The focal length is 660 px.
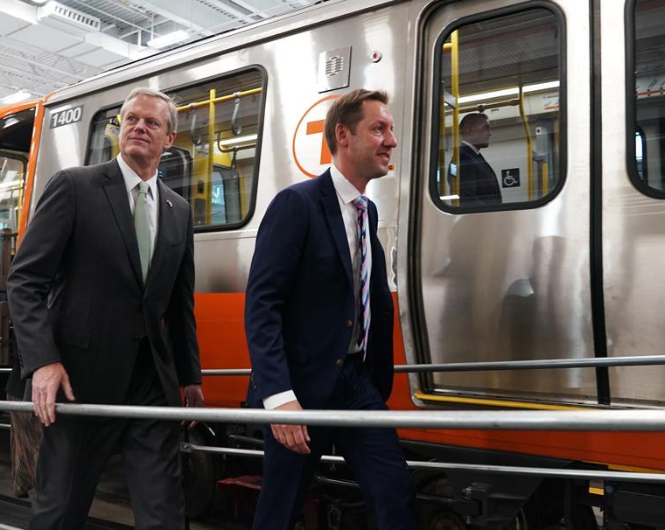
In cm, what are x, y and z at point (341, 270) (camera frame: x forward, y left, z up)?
(229, -3, -2)

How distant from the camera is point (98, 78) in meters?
4.88

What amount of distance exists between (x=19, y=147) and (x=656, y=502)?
238 inches

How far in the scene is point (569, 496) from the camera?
2954 millimetres

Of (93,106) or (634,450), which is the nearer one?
(634,450)

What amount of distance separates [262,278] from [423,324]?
1220 mm

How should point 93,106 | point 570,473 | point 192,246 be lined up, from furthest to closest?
point 93,106 > point 192,246 > point 570,473

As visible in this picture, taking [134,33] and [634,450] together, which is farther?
[134,33]

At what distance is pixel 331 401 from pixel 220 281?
1863 mm

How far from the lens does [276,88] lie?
12.5 feet

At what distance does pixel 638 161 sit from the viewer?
2.78 meters

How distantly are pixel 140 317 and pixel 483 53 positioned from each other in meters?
2.04

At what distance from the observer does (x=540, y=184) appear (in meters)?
3.01

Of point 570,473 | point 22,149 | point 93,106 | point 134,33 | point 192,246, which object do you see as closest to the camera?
point 570,473

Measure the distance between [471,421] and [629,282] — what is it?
63.3 inches

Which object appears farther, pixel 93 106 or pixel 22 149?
pixel 22 149

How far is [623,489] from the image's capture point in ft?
9.12

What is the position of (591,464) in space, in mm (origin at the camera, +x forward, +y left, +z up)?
(2870, -1134, -877)

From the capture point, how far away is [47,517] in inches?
91.4

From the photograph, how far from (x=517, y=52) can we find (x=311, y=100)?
1.13 m

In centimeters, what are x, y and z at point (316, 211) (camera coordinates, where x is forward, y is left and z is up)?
(230, 6, 19)

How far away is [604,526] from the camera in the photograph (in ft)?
9.47

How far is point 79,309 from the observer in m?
2.44
